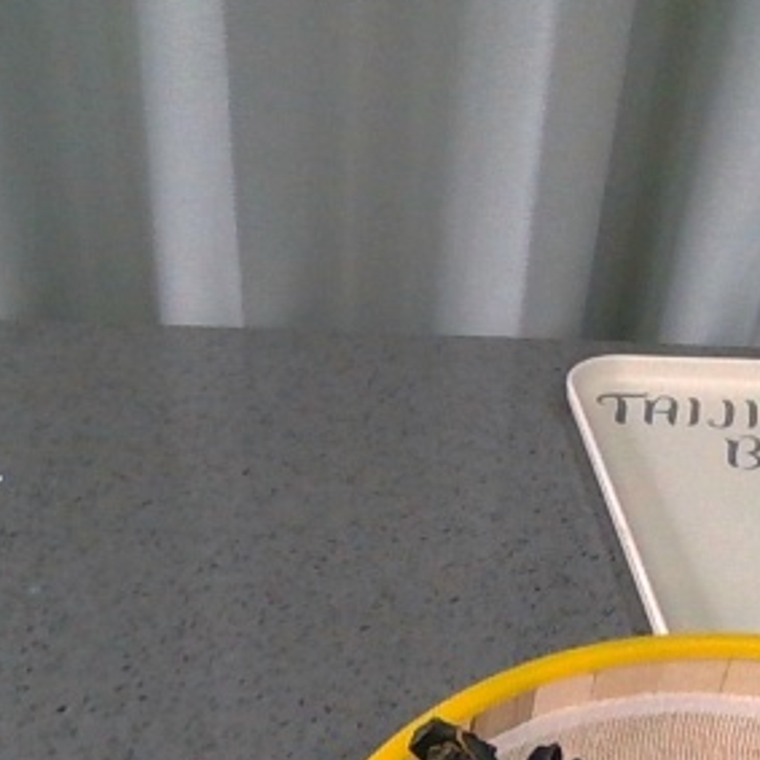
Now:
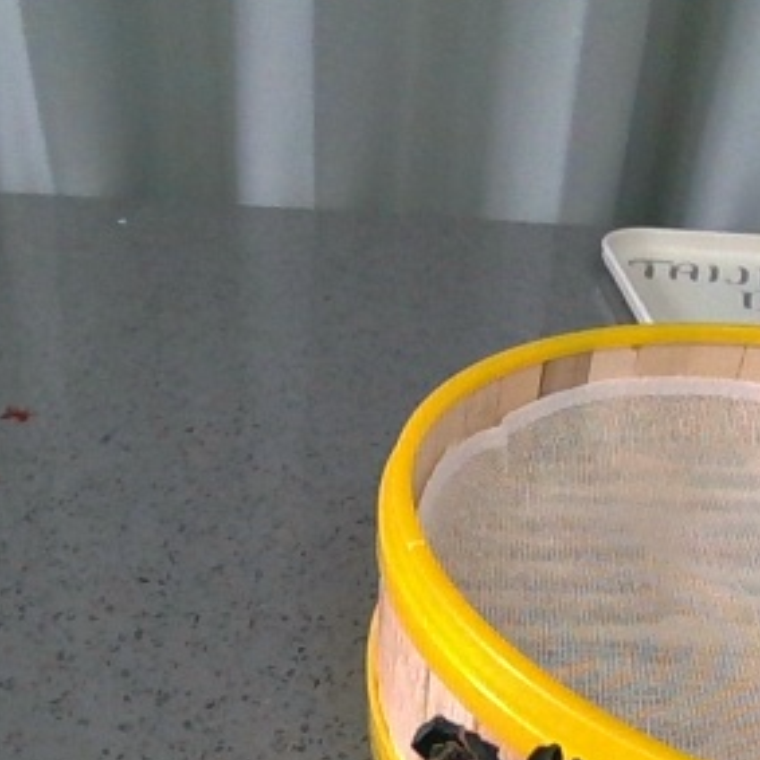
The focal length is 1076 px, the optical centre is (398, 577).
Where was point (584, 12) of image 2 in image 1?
[535, 118]
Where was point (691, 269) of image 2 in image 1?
[669, 407]
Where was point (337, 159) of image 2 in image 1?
[263, 278]
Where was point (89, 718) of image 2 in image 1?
out of view
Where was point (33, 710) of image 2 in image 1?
out of view
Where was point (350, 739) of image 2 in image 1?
out of view
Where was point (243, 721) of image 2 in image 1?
out of view
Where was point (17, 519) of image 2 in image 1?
out of view
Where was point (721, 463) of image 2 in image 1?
out of view
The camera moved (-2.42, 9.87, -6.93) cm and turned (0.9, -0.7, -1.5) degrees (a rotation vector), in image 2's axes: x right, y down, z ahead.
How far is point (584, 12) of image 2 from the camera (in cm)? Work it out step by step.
In image 1: (535, 118)
Lens distortion: small
Corrected for the turn = (535, 118) rotated by (-0.9, 0.7, 1.5) degrees = (559, 141)
Disparity in y = 141 - 12 = 129 px
Pixels from centre = 141 - 577 = -436 px
Depth = (focal length * move down - pixels from centre * move ahead) / disparity = (1076 * 9.87 - (-436) * (-6.93)) / 129 = (10620.12 - 3021.48) / 129 = 7598.64 / 129 = 58.9 cm
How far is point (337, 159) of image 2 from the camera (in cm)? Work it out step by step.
In image 1: (263, 278)
Lens distortion: small
Corrected for the turn = (263, 278) rotated by (-0.9, 0.7, 1.5) degrees = (284, 293)
Disparity in y = 293 - 159 = 134 px
Pixels from centre = 293 - 577 = -284 px
Depth = (focal length * move down - pixels from centre * move ahead) / disparity = (1076 * 9.87 - (-284) * (-6.93)) / 134 = (10620.12 - 1968.12) / 134 = 8652 / 134 = 64.6 cm
